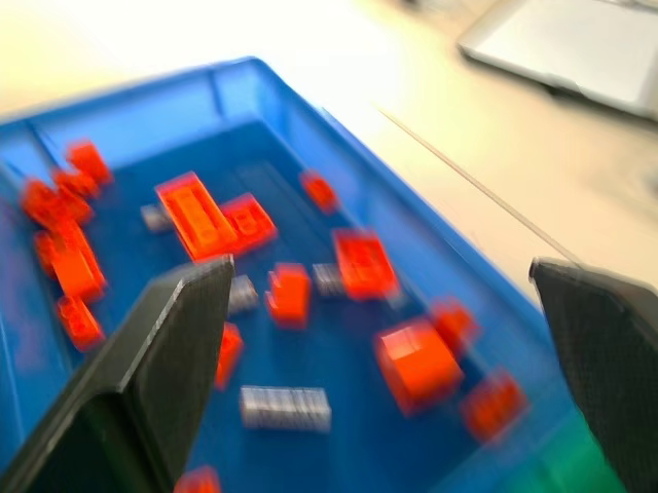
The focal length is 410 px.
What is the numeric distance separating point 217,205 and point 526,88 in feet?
1.11

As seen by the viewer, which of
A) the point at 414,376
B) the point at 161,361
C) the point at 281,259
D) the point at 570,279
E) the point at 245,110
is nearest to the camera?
the point at 161,361

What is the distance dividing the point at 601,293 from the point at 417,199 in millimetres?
162

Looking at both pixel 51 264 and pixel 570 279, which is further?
pixel 51 264

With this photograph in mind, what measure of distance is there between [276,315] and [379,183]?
10.4cm

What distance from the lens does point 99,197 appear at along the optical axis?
0.971 ft

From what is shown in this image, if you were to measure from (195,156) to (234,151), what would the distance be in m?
0.03

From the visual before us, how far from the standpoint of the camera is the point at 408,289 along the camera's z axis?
0.812 feet

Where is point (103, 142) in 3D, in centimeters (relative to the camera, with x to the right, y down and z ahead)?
(-17.5, -8.3, 31.9)

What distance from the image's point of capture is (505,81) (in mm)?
423

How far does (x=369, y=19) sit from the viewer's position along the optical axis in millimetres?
514

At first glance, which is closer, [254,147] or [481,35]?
[254,147]

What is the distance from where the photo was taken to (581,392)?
0.08 metres

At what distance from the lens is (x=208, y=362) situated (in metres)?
0.08

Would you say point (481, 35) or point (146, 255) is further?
point (481, 35)

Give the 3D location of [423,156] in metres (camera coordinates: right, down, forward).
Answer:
(0.083, -0.075, 0.338)

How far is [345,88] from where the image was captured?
15.85 inches

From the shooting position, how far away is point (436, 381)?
0.20 m

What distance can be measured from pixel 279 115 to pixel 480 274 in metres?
0.22

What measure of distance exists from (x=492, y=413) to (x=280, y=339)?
0.12 meters

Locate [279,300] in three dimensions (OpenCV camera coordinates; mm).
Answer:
(-26, 31, 235)

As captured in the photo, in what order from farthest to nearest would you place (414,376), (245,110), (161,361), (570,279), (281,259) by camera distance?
(245,110) > (281,259) > (414,376) > (570,279) > (161,361)

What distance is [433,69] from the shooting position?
0.44 metres
